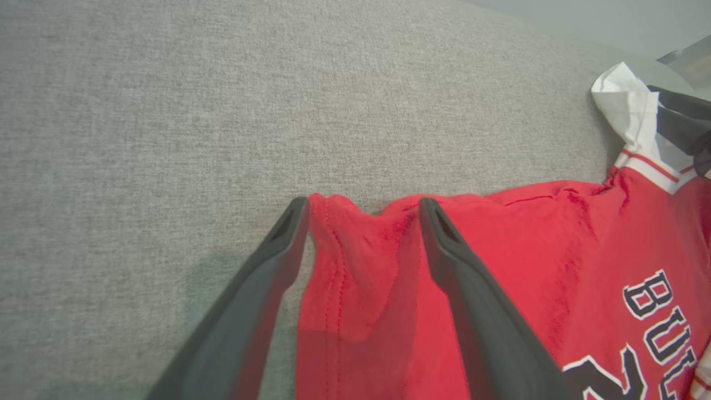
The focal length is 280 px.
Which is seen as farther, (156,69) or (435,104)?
(435,104)

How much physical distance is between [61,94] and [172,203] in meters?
0.066

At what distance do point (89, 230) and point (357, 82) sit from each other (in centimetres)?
13.6

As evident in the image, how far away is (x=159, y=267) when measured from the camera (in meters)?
0.102

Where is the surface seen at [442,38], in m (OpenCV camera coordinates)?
(0.059, -0.109, 0.183)

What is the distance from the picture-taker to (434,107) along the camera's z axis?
0.164 m

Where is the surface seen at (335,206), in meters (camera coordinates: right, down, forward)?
(-0.009, 0.003, 0.125)

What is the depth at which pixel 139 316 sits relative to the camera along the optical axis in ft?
0.317

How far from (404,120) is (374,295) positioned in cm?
9.5

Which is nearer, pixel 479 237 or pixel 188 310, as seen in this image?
pixel 188 310

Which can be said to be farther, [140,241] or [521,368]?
[140,241]

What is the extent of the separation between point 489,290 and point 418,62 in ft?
0.479

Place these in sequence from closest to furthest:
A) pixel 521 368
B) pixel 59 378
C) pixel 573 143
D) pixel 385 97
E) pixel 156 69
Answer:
pixel 521 368 → pixel 59 378 → pixel 156 69 → pixel 385 97 → pixel 573 143

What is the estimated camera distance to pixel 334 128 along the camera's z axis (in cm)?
14.0

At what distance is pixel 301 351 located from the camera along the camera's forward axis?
0.360 feet

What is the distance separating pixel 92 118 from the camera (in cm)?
10.7

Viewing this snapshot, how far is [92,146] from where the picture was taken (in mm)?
105

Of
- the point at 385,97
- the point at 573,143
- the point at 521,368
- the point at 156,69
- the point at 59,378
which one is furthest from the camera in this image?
the point at 573,143

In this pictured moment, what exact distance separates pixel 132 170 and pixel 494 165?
18.5cm

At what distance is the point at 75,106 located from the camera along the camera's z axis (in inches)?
4.16

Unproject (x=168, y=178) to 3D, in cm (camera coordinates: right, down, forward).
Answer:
(-7.6, -0.9, 11.1)

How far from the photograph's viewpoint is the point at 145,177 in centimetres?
10.8

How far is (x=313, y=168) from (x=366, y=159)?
0.092 feet
